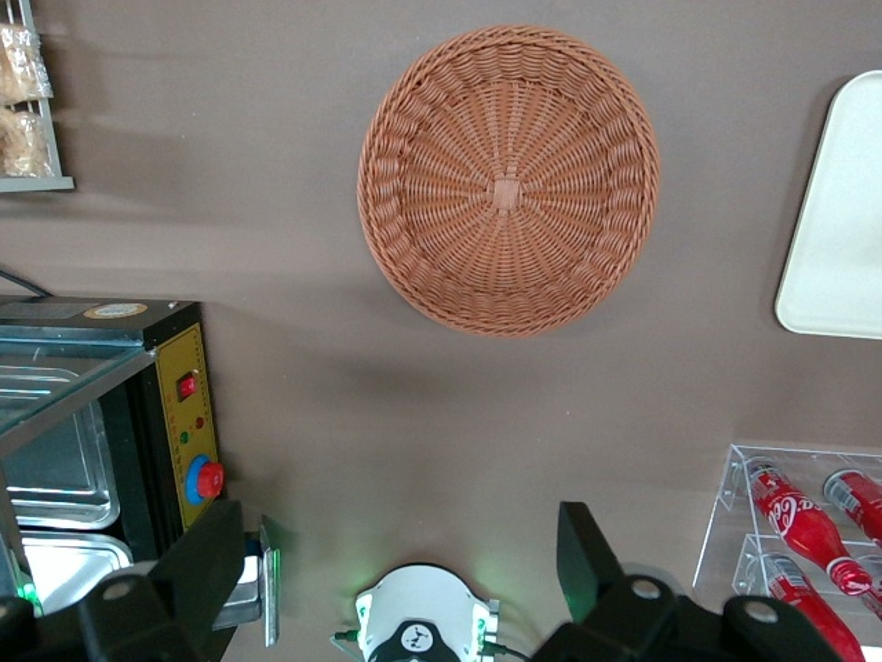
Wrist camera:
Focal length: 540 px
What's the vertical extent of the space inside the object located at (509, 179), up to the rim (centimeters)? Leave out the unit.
4

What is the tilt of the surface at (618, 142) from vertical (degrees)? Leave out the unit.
33

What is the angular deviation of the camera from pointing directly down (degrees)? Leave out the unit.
18

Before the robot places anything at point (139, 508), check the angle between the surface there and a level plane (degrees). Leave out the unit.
16

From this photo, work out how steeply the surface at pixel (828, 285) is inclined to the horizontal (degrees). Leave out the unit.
0

